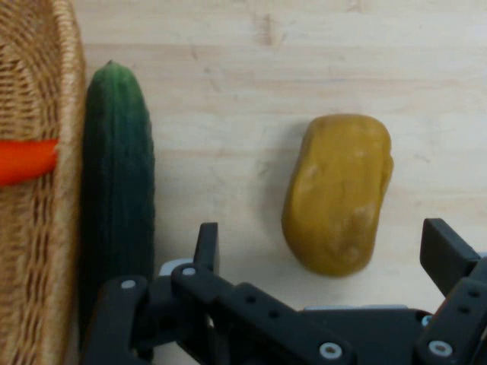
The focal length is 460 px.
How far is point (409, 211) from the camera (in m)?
0.260
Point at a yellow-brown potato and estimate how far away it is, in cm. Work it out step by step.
Pixel: (338, 194)
Opposite edges: (317, 273), (356, 114)
Span in pixels = √((356 - 317)² + (273 - 114)²) = 164 px
Physical span ≈ 8.2 cm
Distance from the camera = focal length × physical span / span in pixels = 460 × 8.2 / 164 = 23.0 cm
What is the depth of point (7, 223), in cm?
24.5
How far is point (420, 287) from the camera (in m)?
0.250
